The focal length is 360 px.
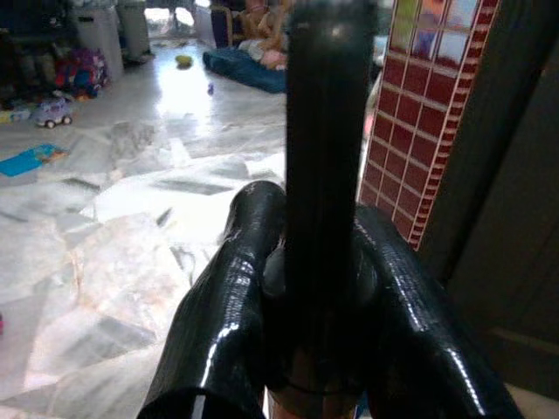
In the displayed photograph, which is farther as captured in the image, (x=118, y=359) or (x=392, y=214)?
(x=118, y=359)

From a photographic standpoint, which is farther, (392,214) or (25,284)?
(25,284)

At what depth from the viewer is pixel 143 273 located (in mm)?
1076

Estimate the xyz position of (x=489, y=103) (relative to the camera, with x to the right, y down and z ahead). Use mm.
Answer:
(281, -144, 481)

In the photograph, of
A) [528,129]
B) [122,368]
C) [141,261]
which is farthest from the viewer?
[141,261]

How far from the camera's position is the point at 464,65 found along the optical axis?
44.5cm

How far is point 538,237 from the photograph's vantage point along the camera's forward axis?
0.61m

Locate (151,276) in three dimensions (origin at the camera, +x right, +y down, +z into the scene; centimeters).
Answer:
(-39.2, 20.1, 106.6)

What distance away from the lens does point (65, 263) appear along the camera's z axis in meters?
1.10

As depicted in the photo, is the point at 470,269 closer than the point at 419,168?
No

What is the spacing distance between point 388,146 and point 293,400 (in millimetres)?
583

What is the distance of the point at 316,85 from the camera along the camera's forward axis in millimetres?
61

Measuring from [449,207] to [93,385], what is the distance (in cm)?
84.4

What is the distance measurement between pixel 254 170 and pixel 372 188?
944 mm

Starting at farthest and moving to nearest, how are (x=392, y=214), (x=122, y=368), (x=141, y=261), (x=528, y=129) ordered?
1. (x=141, y=261)
2. (x=122, y=368)
3. (x=392, y=214)
4. (x=528, y=129)

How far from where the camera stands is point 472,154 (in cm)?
53.2

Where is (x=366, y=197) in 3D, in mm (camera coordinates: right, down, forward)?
(166, -23, 703)

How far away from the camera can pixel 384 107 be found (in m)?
0.59

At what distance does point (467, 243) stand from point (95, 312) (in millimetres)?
926

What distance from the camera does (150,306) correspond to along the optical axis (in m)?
0.98

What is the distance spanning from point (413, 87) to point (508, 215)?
0.918 feet

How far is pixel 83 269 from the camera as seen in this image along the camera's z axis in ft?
3.56

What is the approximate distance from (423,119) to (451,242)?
0.26 meters
